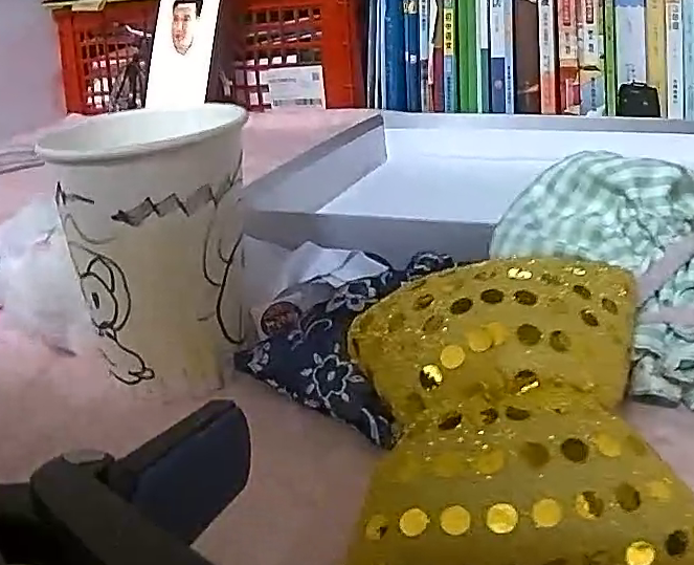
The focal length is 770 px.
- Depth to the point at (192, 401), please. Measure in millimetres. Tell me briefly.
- The point at (192, 401) lies at roughly 261 mm from the camera.
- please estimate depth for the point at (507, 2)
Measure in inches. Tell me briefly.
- The depth of the point at (507, 2) is 25.8 in.
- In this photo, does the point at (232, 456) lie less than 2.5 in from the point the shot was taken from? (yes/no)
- No
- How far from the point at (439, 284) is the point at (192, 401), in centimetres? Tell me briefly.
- The real-world distance between the point at (192, 401) and the point at (439, 284) is approximately 10.2 cm.
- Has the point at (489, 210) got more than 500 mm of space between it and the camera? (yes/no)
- No
